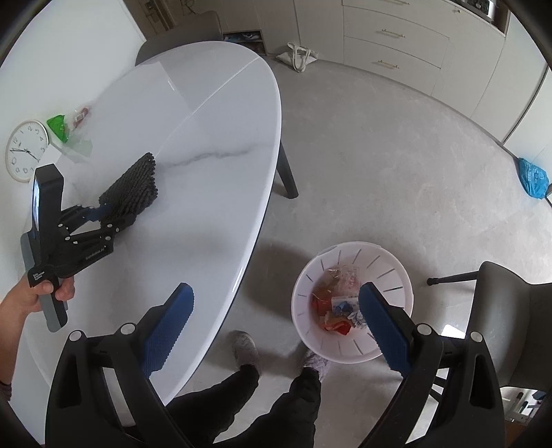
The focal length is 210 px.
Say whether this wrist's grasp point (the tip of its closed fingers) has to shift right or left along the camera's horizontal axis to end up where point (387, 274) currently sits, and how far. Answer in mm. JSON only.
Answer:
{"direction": "right", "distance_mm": 258}

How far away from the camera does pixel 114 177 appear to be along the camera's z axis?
30.4 cm

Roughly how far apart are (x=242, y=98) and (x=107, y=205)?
266 millimetres

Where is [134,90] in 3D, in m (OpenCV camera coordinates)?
(-0.447, -0.430, 0.452)

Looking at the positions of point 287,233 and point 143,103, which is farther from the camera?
point 287,233

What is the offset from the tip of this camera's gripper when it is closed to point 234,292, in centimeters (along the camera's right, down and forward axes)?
(-4.3, 2.9, 7.6)

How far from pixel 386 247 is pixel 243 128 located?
87.4cm

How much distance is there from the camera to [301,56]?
4.613 ft

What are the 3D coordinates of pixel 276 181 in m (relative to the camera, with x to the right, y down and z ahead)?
(0.003, -0.240, 1.111)

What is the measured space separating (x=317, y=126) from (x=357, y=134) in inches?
10.06

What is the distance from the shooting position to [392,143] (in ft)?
3.551

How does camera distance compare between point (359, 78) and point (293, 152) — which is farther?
point (359, 78)

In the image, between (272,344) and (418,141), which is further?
(418,141)

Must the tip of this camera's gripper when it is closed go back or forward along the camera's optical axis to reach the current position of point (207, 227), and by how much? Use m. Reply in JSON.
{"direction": "forward", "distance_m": 0.102}

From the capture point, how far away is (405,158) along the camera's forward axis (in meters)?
1.035

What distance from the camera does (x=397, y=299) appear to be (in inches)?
15.68

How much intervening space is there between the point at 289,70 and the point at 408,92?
1.025m

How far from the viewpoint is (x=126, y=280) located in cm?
22.8

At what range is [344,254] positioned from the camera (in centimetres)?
46.4

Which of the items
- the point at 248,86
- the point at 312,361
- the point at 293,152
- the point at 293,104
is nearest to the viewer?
the point at 248,86

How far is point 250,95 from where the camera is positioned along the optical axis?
0.995 feet

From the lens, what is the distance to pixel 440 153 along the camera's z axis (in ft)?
3.293

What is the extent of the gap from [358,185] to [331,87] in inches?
35.25

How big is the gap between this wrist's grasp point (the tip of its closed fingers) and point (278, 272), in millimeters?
837

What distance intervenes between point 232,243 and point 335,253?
11.48 inches

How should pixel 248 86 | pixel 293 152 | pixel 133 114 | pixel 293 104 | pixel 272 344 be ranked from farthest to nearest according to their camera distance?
pixel 293 104 → pixel 293 152 → pixel 272 344 → pixel 133 114 → pixel 248 86

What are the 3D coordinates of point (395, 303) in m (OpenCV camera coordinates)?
(0.273, 0.176, 0.409)
